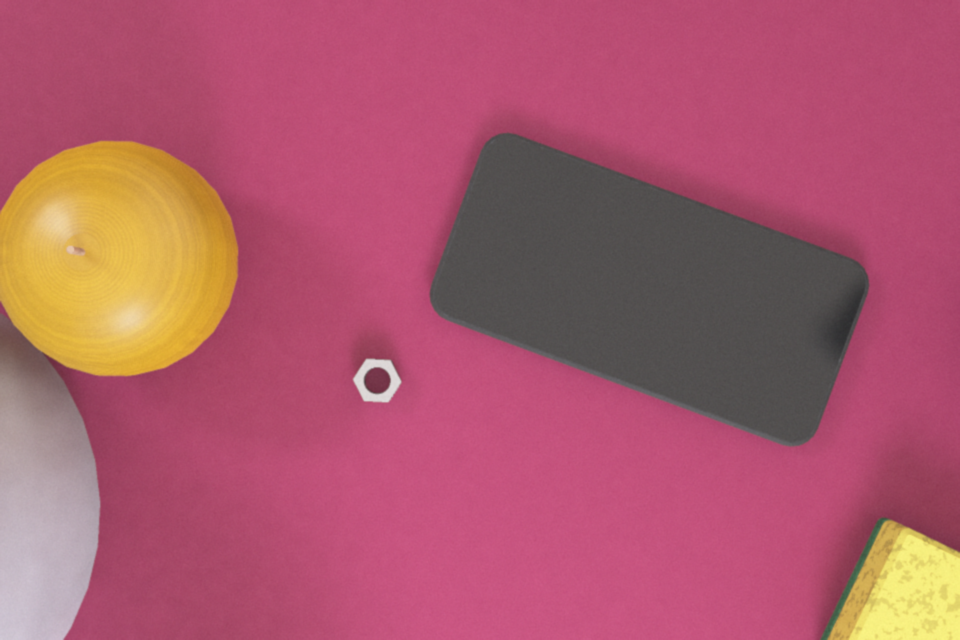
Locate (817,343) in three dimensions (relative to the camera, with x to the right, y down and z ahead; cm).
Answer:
(13.0, 0.9, 44.7)

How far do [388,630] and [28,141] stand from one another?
23.9 centimetres

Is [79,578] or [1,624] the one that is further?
[79,578]

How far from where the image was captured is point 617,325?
0.447 metres

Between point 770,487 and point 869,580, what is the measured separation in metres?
0.050

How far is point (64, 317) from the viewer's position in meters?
0.384

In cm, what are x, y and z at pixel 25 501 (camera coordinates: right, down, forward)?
(-14.9, 6.0, 38.0)

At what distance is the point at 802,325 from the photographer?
17.59 inches

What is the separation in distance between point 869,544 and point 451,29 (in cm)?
25.9

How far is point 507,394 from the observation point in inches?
17.93

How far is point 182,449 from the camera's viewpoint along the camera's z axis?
456 mm

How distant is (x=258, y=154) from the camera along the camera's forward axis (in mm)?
457

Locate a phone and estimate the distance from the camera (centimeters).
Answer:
(649, 289), 44.7 centimeters

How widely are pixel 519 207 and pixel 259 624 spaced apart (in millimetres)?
192

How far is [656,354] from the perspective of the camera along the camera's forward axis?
44.7 centimetres

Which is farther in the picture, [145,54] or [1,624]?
[145,54]

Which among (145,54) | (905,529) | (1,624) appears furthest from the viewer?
(145,54)

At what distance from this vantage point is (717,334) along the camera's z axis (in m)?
0.447
